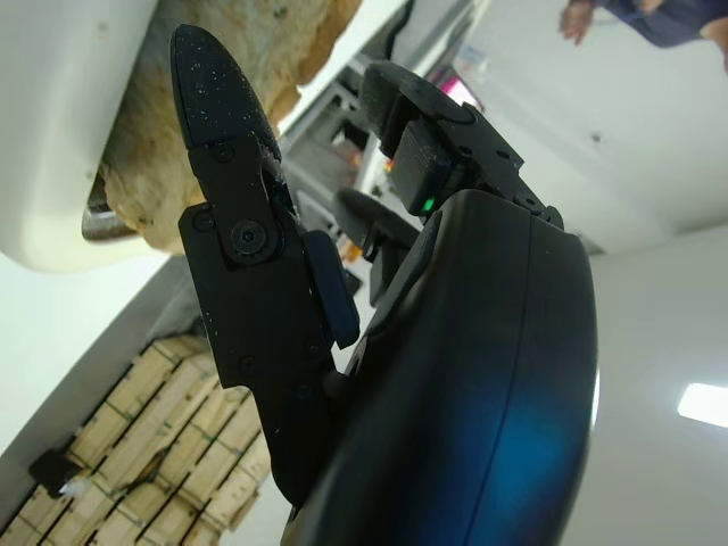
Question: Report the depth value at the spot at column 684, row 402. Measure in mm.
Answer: Measured from the camera, the spot at column 684, row 402 is 2086 mm away.

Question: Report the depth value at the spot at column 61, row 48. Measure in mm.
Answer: Measured from the camera, the spot at column 61, row 48 is 80 mm away.

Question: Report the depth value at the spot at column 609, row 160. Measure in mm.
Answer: Measured from the camera, the spot at column 609, row 160 is 3054 mm away.

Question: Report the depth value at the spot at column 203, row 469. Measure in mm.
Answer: Measured from the camera, the spot at column 203, row 469 is 2584 mm away.

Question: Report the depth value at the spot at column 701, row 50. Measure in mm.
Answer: Measured from the camera, the spot at column 701, row 50 is 2147 mm away.

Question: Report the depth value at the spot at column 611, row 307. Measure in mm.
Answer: Measured from the camera, the spot at column 611, row 307 is 3048 mm away.

